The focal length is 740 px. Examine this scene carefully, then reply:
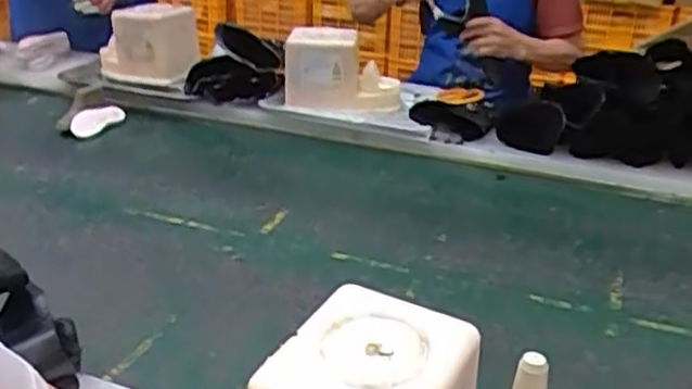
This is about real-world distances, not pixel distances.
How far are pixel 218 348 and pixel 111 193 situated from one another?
0.489 metres

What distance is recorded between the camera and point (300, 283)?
40.19 inches

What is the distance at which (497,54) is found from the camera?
1426 millimetres

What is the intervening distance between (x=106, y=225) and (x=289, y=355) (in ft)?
2.272

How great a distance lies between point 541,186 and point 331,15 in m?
1.699

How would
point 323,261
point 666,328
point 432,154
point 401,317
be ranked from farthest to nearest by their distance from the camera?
point 432,154 > point 323,261 > point 666,328 > point 401,317

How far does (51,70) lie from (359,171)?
809mm

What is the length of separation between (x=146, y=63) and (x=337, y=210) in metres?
0.606

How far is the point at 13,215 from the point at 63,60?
2.176 feet

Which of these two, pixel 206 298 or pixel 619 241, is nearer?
pixel 206 298

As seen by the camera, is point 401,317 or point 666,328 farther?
point 666,328

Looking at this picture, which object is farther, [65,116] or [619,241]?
[65,116]

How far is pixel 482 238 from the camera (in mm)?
1127

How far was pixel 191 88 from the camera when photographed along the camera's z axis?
1.513 meters

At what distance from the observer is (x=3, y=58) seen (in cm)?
177.4

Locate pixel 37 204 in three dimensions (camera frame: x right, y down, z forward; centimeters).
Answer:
(-49.6, 1.7, 118.4)

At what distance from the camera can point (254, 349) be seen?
0.850m

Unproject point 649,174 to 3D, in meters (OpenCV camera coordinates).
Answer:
(0.505, -0.033, 1.228)

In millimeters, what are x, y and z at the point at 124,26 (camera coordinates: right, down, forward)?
(-471, -356, 1563)

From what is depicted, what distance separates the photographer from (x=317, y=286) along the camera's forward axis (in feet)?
3.324

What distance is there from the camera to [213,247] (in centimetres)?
110.5

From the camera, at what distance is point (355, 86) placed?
142.7 centimetres

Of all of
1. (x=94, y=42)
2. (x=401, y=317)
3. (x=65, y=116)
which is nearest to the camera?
(x=401, y=317)
